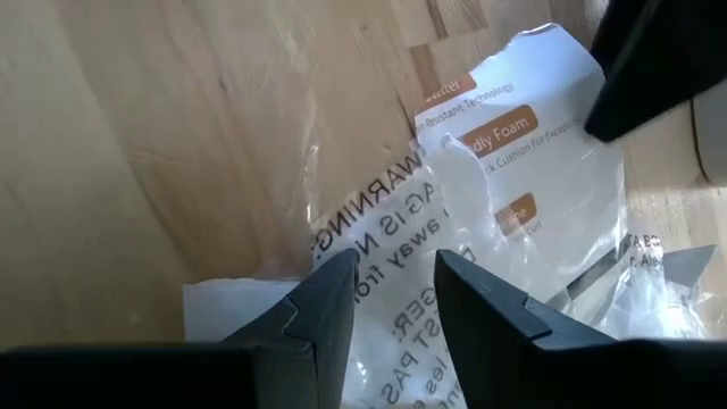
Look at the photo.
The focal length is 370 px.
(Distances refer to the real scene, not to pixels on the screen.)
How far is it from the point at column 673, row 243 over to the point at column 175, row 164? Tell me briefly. About 259 millimeters apart.
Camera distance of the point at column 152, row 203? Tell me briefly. Around 83 millimeters.
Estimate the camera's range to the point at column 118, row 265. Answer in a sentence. It's roughly 80 millimeters from the lens.
